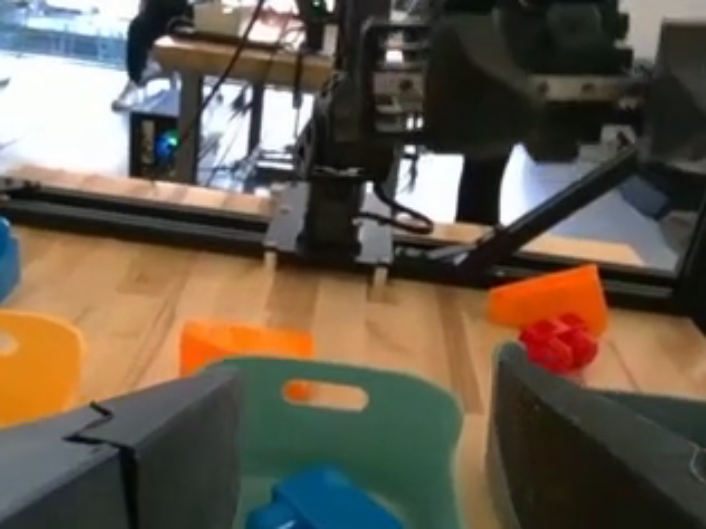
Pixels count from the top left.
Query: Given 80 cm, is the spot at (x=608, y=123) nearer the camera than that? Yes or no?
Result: yes
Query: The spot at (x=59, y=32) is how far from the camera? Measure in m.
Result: 4.051
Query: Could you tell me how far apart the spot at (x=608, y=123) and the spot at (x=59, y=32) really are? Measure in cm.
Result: 432.5
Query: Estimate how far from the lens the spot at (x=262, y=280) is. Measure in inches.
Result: 26.7
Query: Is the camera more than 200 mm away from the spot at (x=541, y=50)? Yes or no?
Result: yes
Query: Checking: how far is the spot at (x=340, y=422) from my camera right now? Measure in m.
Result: 0.412
